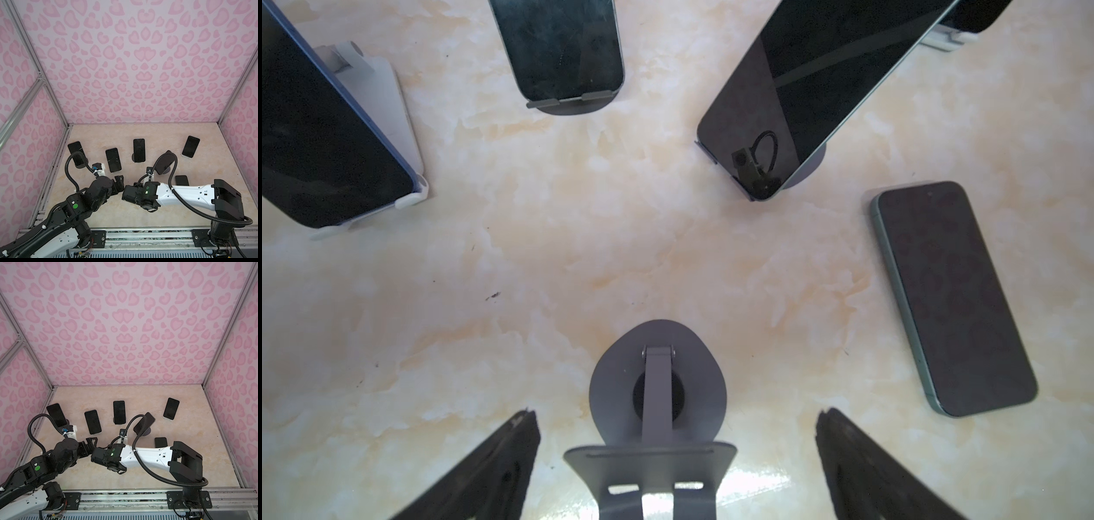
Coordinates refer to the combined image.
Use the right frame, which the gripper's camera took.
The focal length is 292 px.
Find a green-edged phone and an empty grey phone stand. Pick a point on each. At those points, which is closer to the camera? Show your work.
Green-edged phone: pixel (951, 297), depth ≈ 19.9 cm
Empty grey phone stand: pixel (658, 405), depth ≈ 15.5 cm
Depths: 15.5 < 19.9
Closer: empty grey phone stand
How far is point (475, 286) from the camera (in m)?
0.198
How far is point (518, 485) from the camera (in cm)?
8.4
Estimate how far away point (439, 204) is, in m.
0.211
